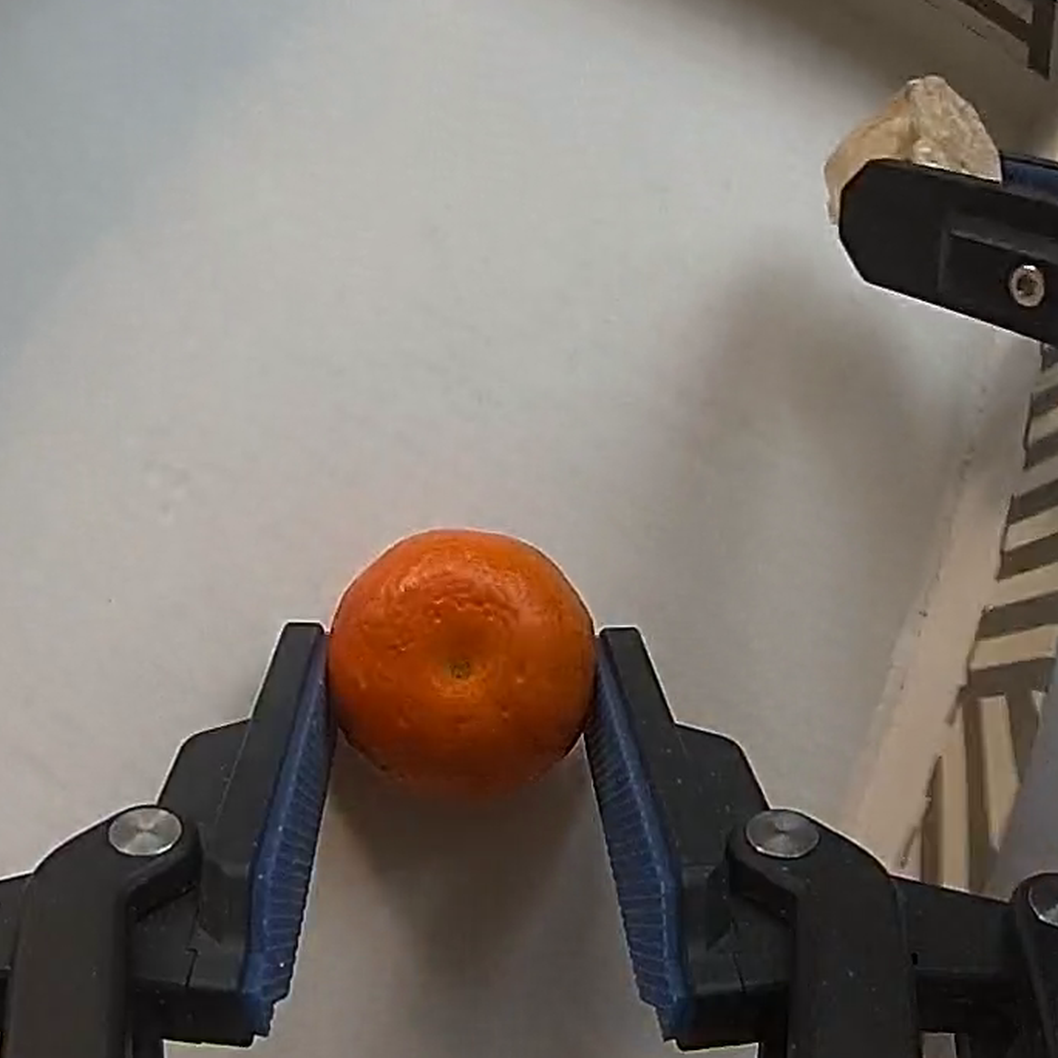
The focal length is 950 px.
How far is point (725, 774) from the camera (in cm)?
8.9
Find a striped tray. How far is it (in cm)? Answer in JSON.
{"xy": [1055, 54], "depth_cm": 16.6}
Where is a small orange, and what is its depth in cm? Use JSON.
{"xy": [464, 647], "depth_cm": 10.6}
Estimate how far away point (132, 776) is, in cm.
12.0
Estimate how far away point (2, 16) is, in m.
0.158
